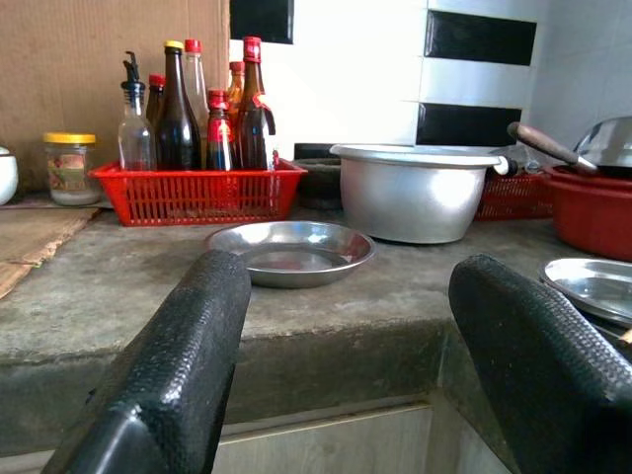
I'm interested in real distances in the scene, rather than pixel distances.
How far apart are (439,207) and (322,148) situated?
1.371 ft

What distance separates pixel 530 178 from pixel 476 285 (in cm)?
70.4

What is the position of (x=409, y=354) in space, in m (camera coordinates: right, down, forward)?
(0.081, 0.106, 0.348)

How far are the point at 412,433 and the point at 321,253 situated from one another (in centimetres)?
21.8

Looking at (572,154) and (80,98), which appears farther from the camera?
(80,98)

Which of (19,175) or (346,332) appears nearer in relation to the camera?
(346,332)

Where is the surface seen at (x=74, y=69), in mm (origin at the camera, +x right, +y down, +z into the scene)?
(-435, -292, 712)

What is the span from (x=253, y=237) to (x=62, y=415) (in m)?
0.274

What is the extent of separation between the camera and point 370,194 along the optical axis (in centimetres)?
54.7

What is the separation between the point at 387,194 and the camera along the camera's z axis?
0.532m

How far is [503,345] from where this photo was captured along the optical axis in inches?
3.07

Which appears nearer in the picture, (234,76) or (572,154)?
(572,154)

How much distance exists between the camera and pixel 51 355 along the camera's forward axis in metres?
0.269

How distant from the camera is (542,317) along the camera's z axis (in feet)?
0.226

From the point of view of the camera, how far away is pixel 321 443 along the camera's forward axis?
0.351 metres

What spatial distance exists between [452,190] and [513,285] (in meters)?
0.466

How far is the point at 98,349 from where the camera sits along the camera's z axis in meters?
0.278

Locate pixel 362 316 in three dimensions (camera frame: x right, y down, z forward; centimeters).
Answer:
(3.9, 7.2, 34.3)

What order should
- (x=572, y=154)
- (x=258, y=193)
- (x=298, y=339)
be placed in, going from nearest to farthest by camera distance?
(x=298, y=339) < (x=572, y=154) < (x=258, y=193)

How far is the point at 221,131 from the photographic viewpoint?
2.030ft

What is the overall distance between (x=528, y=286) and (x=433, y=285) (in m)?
0.351

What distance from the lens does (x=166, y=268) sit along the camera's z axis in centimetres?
43.6

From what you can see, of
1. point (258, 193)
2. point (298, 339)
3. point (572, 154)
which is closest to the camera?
point (298, 339)
